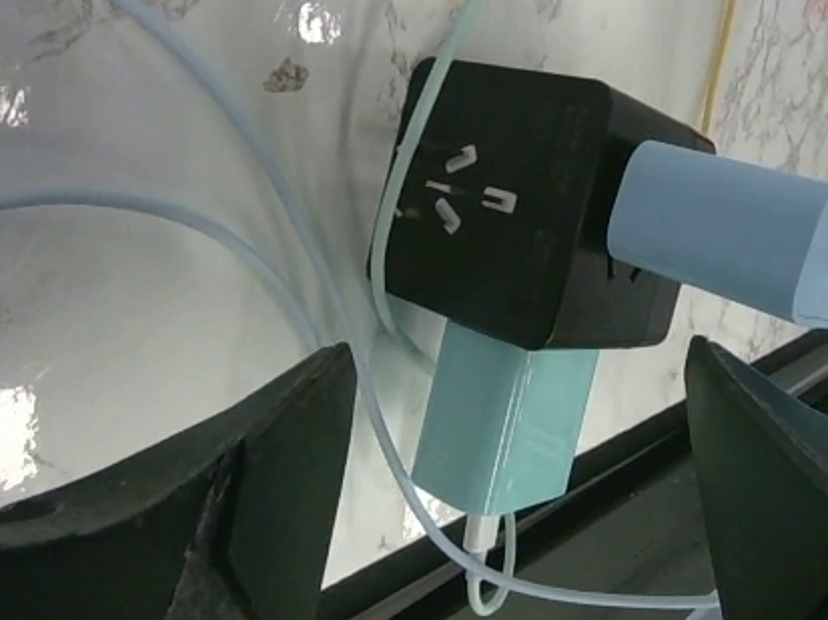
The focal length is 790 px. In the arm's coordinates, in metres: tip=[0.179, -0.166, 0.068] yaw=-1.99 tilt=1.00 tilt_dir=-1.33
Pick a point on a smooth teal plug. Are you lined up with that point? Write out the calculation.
Smooth teal plug: at (506, 406)
Going straight down, the gripper lands at: (309, 280)
Gap right in the image: about 0.017 m
Gap up in the image: about -0.025 m
Image right, in the arm's axes = (cos(yaw), sin(yaw)) = (cos(-1.99), sin(-1.99)) = (-0.407, -0.913)
Image up, in the arm's axes = (-sin(yaw), cos(yaw)) = (0.913, -0.407)
Move = gap right * image right + gap up * image up = 0.017 * (-0.407, -0.913) + (-0.025) * (0.913, -0.407) = (-0.030, -0.005) m
New position = tip + move = (0.179, -0.166) + (-0.030, -0.005) = (0.149, -0.171) m
Length of the move = sqrt((-0.030)^2 + (-0.005)^2) = 0.030 m
Lined up (within 0.02 m)? 0.030 >= 0.02, so no
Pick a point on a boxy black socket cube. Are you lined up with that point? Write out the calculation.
Boxy black socket cube: at (498, 243)
Going straight down, the gripper lands at: (309, 280)
Gap right in the image: about 0.021 m
Gap up in the image: about 0.012 m
Image right, in the arm's axes = (cos(yaw), sin(yaw)) = (cos(-1.99), sin(-1.99)) = (-0.407, -0.913)
Image up, in the arm's axes = (-sin(yaw), cos(yaw)) = (0.913, -0.407)
Move = gap right * image right + gap up * image up = 0.021 * (-0.407, -0.913) + 0.012 * (0.913, -0.407) = (0.002, -0.024) m
New position = tip + move = (0.179, -0.166) + (0.002, -0.024) = (0.181, -0.190) m
Length of the move = sqrt(0.002^2 + (-0.024)^2) = 0.024 m
Lined up (within 0.02 m)? 0.024 >= 0.02, so no
